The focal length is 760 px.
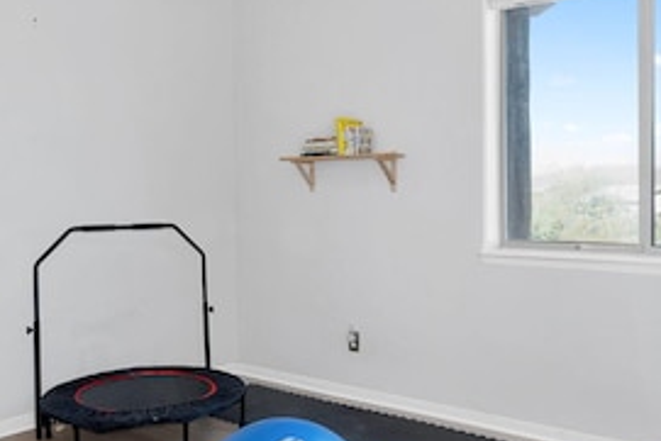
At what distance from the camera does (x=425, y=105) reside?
13.1 feet

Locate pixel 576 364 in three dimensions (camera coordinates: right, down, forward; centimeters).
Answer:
(115, 67, 350)

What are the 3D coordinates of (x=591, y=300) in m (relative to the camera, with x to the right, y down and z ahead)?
(1.20, 0.37, 3.46)

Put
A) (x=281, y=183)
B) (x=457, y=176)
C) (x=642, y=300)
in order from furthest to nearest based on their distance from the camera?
(x=281, y=183) > (x=457, y=176) > (x=642, y=300)

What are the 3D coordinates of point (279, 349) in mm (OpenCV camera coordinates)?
(-317, 807, 4768)

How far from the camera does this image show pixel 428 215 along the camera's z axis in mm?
4027

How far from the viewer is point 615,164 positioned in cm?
356

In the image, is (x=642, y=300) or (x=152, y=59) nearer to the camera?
(x=642, y=300)

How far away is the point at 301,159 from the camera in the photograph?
4342 mm

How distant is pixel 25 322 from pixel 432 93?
2389 millimetres

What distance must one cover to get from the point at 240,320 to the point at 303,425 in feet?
9.29

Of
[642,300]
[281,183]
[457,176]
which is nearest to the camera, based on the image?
[642,300]

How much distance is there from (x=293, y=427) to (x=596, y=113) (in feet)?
7.48

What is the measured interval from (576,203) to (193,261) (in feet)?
7.61

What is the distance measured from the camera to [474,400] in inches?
152

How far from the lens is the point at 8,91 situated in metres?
3.75

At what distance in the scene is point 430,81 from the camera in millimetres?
3973

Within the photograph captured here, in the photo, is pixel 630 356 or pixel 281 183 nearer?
pixel 630 356

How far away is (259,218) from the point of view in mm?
4825

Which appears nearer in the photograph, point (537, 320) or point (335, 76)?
point (537, 320)

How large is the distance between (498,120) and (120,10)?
2.17m

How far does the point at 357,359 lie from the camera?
14.3 feet

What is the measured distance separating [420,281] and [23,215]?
2.07m
